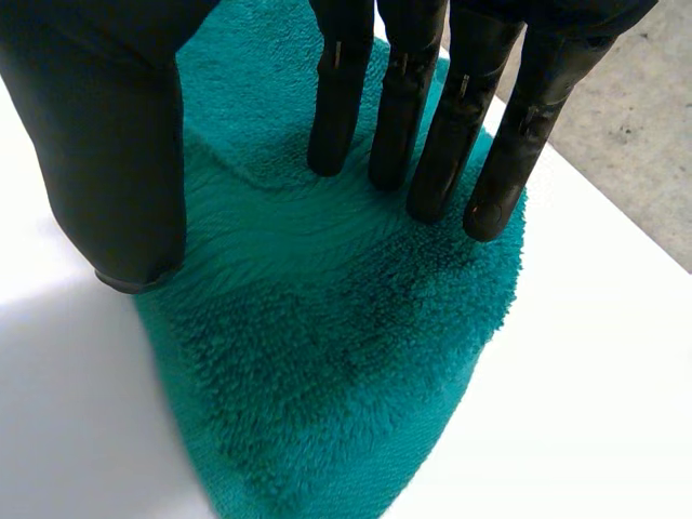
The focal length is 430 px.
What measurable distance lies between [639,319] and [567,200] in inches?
6.60

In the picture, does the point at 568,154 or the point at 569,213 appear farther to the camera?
the point at 568,154

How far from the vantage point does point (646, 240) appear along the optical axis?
0.550 metres

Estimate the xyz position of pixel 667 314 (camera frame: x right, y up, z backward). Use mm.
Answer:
(276, -49, -358)

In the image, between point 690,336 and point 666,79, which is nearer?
point 690,336

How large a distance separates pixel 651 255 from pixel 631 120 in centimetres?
19.9

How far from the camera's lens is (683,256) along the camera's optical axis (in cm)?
57.1

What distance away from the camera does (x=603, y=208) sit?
0.536 m

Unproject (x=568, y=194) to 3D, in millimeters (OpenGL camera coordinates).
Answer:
(248, 68, -465)

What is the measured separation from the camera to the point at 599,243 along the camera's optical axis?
0.387 m

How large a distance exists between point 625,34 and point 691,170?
198mm

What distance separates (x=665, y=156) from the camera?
0.558m

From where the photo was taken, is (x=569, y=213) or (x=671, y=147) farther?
(x=671, y=147)

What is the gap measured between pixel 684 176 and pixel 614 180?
3.07 inches

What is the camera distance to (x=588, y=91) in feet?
1.946

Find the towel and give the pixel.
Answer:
(346,357)

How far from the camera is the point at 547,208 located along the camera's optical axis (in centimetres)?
37.2

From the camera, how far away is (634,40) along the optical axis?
0.552 m
